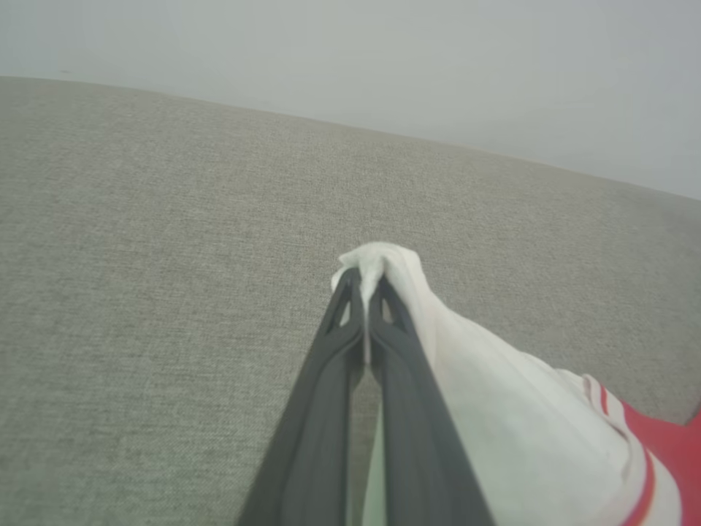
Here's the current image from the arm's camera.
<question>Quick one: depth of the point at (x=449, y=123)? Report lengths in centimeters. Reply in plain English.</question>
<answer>Roughly 54.6 centimetres.</answer>
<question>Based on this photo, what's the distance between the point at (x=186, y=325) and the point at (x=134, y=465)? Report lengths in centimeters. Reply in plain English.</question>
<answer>Straight line: 5.6 centimetres.</answer>
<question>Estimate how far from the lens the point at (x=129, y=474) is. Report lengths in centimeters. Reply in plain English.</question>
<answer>12.5 centimetres from the camera.</answer>
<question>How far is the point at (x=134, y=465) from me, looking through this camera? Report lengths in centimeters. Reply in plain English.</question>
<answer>About 12.7 centimetres from the camera.</answer>
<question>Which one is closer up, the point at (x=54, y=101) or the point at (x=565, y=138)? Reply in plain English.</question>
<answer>The point at (x=54, y=101), by the look of it.</answer>
